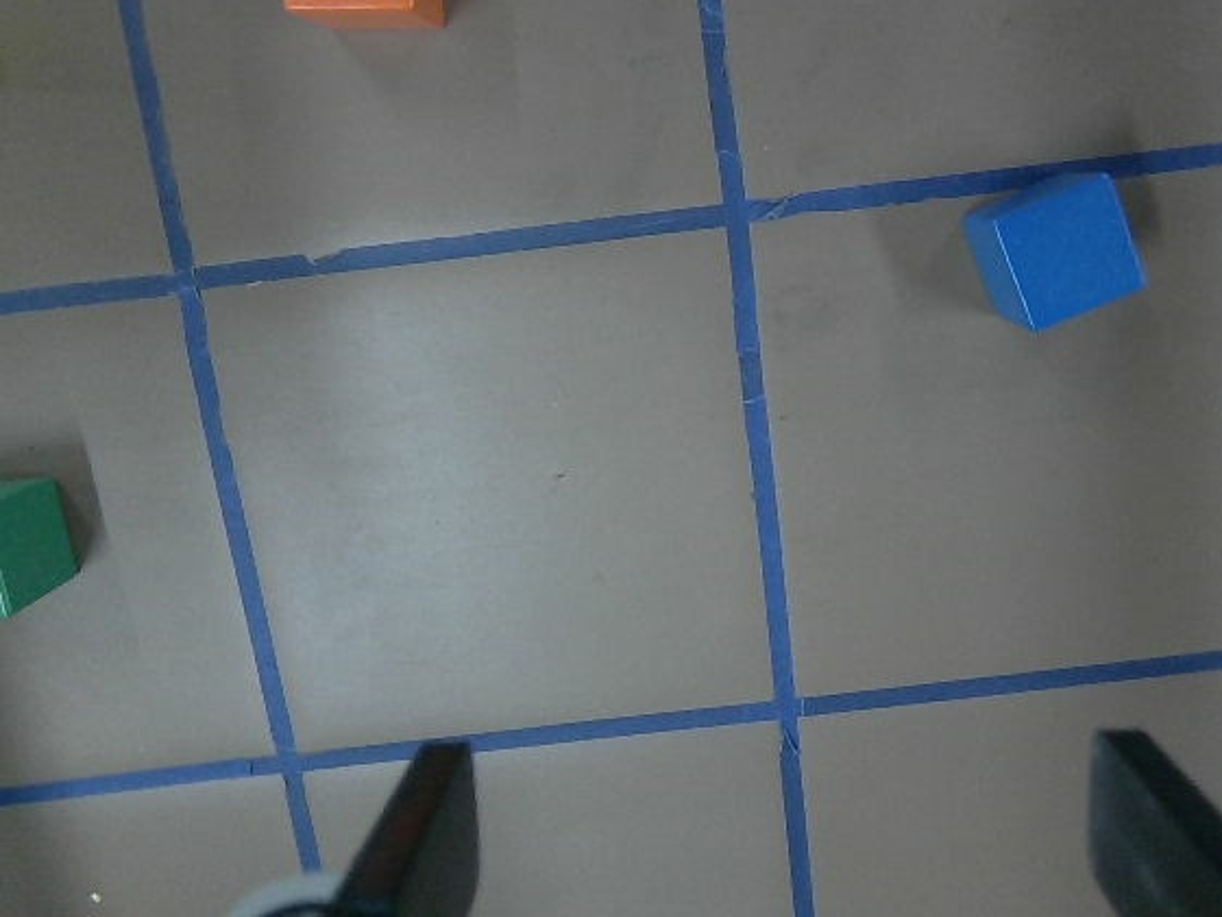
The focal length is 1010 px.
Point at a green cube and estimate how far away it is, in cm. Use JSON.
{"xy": [35, 547], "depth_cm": 44.7}
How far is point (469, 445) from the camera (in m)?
0.464
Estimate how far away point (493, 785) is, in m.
0.499
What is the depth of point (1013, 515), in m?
0.473
